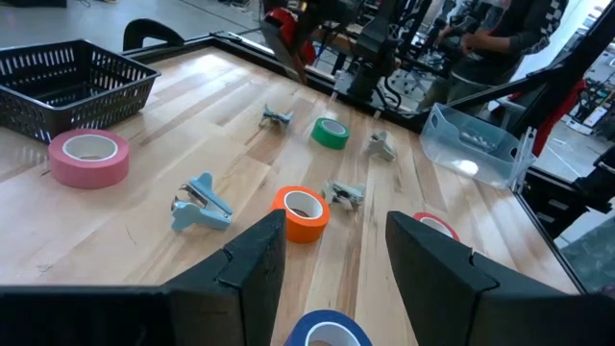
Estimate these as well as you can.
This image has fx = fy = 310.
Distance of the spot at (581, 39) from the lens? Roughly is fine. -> Depth: 60cm.
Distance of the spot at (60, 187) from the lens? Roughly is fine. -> Depth: 27cm.
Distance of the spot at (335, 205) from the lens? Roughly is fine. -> Depth: 39cm.
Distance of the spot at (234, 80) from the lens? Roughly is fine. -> Depth: 62cm.
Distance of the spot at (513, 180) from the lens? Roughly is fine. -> Depth: 63cm.
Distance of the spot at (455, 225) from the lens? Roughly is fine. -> Depth: 46cm.
